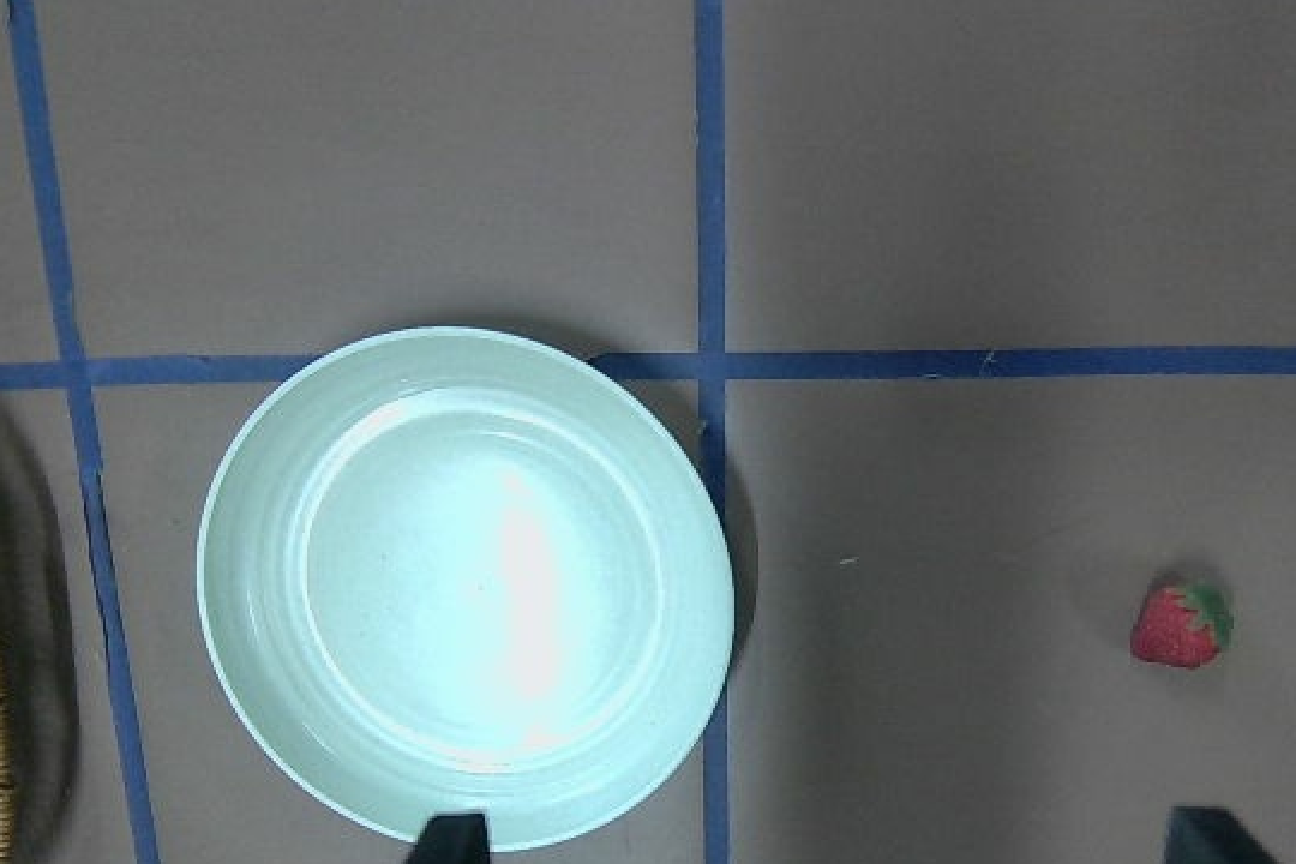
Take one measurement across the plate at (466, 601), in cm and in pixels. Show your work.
Real size ≈ 19.6 cm
Edges: (199, 558), (733, 615)
Size in the image = √((733 - 199)² + (615 - 558)²) = 537 px
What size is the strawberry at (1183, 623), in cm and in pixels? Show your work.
Real size ≈ 3.0 cm
Edges: (1141, 615), (1230, 633)
Size in the image = √((1230 - 1141)² + (633 - 615)²) = 91 px
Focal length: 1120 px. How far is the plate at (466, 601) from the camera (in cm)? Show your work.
Distance = focal length × real size / size in the image = 1120 × 19.6 / 537 = 40.9 cm
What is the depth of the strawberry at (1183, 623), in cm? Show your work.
Distance = focal length × real size / size in the image = 1120 × 3.0 / 91 = 36.9 cm
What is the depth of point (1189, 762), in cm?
43.7
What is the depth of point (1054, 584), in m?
0.42
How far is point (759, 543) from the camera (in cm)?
42.2
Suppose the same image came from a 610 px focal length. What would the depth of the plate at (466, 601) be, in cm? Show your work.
Distance = focal length × real size / size in the image = 610 × 19.6 / 537 = 22.3 cm
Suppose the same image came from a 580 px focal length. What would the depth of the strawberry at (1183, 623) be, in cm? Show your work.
Distance = focal length × real size / size in the image = 580 × 3.0 / 91 = 19.1 cm
